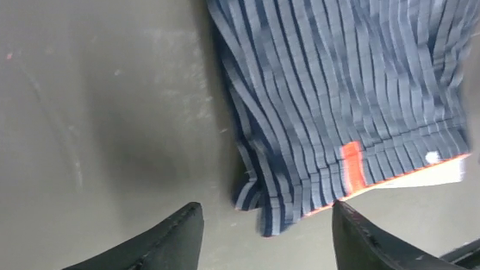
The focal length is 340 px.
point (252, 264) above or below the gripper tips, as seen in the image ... below
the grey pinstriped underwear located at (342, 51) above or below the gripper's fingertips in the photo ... above
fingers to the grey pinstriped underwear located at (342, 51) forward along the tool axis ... 7 cm
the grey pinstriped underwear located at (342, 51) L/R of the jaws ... right
